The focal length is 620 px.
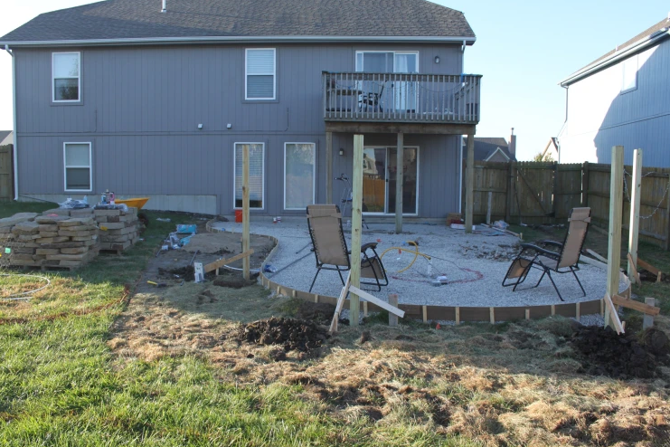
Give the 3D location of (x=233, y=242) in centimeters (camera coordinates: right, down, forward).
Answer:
(-188, 34, 1139)

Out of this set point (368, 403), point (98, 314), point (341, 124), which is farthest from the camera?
point (341, 124)

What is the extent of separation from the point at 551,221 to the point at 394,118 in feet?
19.2

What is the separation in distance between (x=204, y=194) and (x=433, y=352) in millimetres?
12570

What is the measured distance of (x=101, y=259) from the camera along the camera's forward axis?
961 cm

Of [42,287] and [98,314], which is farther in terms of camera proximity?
[42,287]

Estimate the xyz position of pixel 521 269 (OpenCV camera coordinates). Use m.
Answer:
(2.26, 0.55, 7.49)

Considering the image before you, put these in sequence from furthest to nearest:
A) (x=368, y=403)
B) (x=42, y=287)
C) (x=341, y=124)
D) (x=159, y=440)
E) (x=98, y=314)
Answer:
(x=341, y=124) → (x=42, y=287) → (x=98, y=314) → (x=368, y=403) → (x=159, y=440)

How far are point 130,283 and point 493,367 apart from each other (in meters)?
4.92

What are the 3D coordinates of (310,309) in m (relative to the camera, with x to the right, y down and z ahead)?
(-0.25, 0.87, 6.28)

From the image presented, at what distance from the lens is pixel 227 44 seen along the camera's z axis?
54.0 feet

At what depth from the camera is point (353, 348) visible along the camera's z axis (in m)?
5.15

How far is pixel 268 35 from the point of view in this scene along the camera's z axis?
16098mm

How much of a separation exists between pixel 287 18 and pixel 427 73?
15.4ft

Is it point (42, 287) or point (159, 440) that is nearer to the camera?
point (159, 440)

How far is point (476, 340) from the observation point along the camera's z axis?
5431 millimetres

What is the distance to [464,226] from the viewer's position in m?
15.3

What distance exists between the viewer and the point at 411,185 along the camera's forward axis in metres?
16.4

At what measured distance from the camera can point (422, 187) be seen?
16.4m

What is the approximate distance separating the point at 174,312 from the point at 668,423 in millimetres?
4564

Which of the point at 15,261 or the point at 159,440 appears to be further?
the point at 15,261

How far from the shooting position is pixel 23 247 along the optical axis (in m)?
8.69

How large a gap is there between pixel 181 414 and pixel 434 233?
1093 cm
